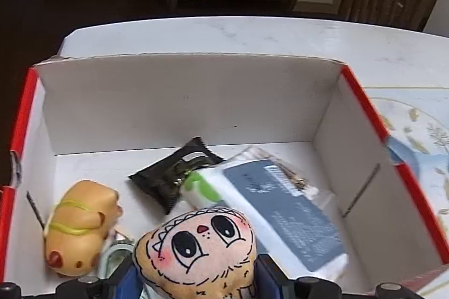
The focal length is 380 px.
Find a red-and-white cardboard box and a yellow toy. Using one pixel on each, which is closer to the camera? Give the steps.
Red-and-white cardboard box: pixel (100, 117), depth: about 33.0 cm
Yellow toy: pixel (86, 215), depth: about 26.5 cm
Compare the depths: 26.5 < 33.0
Answer: yellow toy
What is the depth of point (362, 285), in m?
0.30
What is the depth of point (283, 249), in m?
0.21
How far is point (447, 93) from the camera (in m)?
0.53
